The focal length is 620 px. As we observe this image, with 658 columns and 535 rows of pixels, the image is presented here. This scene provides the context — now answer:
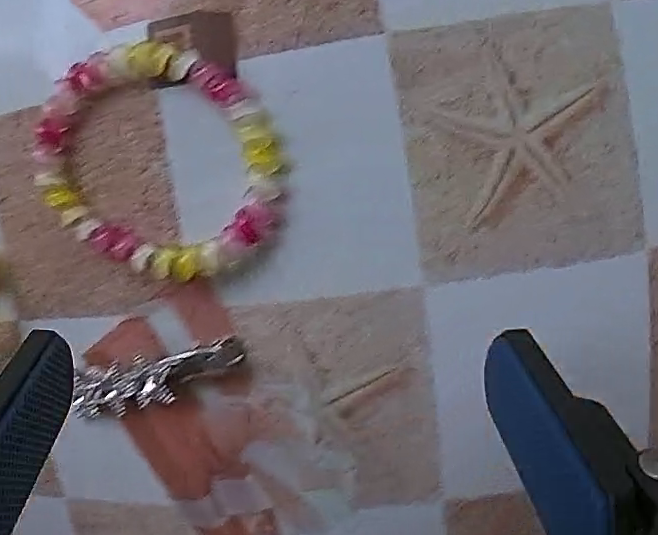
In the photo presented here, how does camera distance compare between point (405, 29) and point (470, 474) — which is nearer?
point (405, 29)

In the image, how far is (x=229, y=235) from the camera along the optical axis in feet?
0.531

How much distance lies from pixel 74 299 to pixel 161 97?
0.223 feet

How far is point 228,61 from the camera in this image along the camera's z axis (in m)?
0.157

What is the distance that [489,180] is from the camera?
0.154 m

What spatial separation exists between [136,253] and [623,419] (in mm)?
148

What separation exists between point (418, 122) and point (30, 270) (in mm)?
126

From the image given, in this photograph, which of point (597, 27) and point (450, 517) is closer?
point (597, 27)

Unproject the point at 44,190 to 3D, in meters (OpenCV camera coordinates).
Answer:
(-0.084, -0.021, 0.167)

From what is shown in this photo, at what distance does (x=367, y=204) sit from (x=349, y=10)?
0.051 m

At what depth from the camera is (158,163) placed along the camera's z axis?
0.165 meters

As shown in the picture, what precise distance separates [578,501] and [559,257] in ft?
0.295

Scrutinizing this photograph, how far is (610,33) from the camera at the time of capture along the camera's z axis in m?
0.141

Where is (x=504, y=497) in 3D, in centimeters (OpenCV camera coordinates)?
(5.3, 7.0, 17.0)

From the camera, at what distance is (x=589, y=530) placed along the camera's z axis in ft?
0.236

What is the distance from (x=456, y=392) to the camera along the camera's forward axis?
6.54 inches

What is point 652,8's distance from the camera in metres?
0.138

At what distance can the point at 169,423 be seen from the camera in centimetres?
18.1

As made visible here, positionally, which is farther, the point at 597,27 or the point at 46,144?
the point at 46,144

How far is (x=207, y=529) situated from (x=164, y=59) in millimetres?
146

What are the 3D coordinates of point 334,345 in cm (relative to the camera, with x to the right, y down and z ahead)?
(0.2, 2.1, 16.8)
